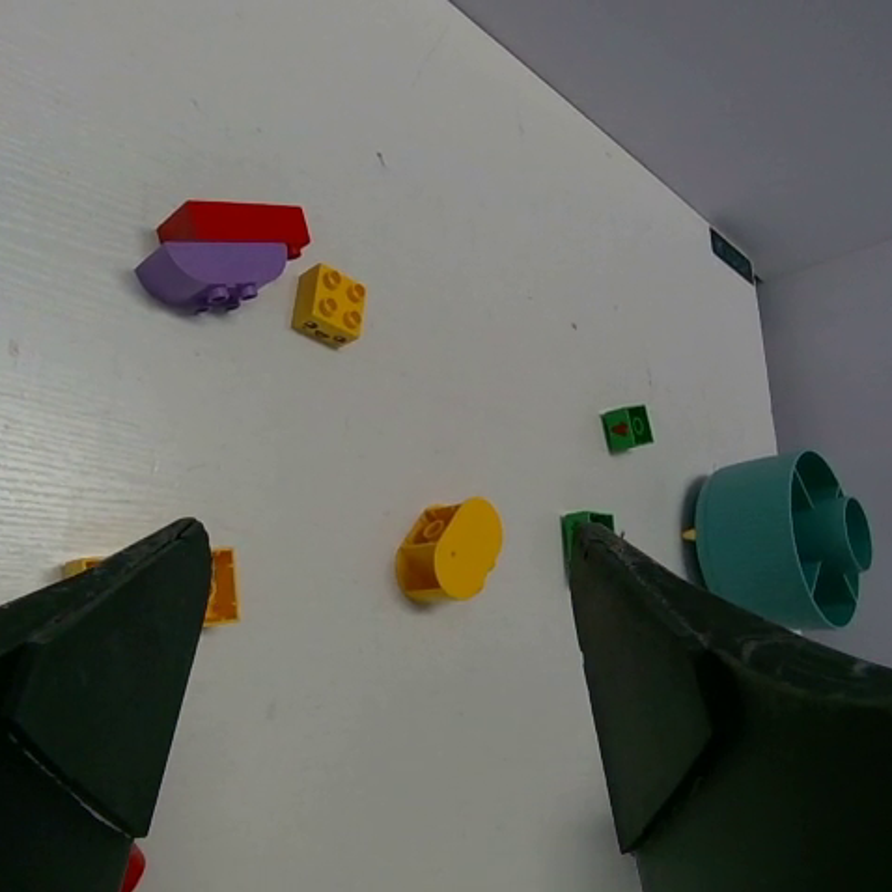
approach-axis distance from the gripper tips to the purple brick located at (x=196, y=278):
17.7 cm
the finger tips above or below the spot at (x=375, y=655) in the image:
above
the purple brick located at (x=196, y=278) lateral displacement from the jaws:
left 9.0 cm
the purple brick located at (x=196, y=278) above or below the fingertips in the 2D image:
above
